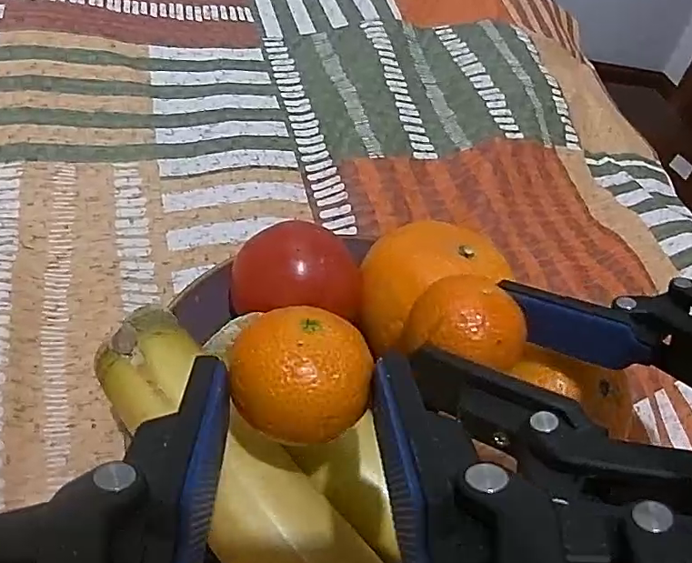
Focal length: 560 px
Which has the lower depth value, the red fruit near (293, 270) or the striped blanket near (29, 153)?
It looks like the red fruit is nearer.
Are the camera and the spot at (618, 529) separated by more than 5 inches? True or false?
False.
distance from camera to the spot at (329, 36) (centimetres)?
It's roughly 36.0 centimetres from the lens.
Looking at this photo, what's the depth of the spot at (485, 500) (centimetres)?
I'd estimate 7.5 centimetres.
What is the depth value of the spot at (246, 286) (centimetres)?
About 19.9 centimetres.
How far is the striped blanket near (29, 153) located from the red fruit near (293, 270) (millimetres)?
Straight line: 161 millimetres.
